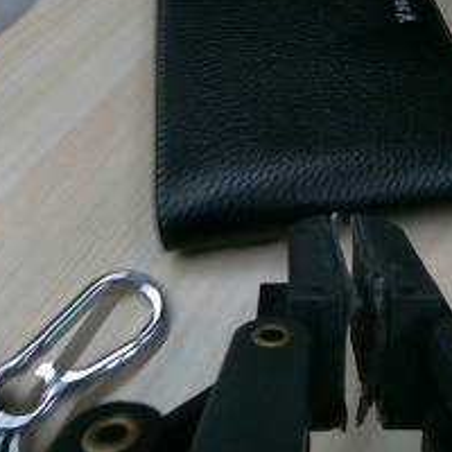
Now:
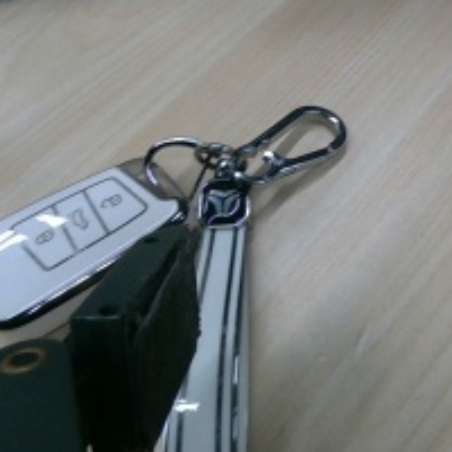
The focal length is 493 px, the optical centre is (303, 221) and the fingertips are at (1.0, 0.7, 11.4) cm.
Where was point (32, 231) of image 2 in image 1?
out of view
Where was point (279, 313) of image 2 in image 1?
out of view
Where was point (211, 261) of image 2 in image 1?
out of view
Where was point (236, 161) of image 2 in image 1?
out of view
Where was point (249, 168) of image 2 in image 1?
[16, 395]
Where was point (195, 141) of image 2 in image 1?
out of view
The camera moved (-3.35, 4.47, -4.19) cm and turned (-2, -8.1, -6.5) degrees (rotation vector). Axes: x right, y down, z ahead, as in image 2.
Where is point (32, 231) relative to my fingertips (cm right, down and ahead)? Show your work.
Same point in image 1: out of view, so can't triangulate
Estimated depth ≈ 14.4 cm
Right of the camera = (x - centre x) × depth / focal length = (32 - 303) × 14.4 / 493 = -7.9 cm
Down from the camera = (y - centre y) × depth / focal length = (231 - 221) × 14.4 / 493 = 0.3 cm
Offset = (right, down, depth) - fingertips = (-7.9, 0.3, 14.4) - (1.0, 0.7, 11.4) = (-8.9, -0.4, 3.0) cm
If I closed now, would that point be between the fingertips? no
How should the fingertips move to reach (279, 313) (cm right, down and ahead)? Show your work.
Same point in image 1: out of view, so can't triangulate
Estimated depth ≈ 14.4 cm
Right of the camera = (x - centre x) × depth / focal length = (279 - 303) × 14.4 / 493 = -0.7 cm
Down from the camera = (y - centre y) × depth / focal length = (313 - 221) × 14.4 / 493 = 2.7 cm
Offset = (right, down, depth) - fingertips = (-0.7, 2.7, 14.4) - (1.0, 0.7, 11.4) = (-1.7, 2.0, 3.0) cm
If I closed now, would that point be between the fingertips? no
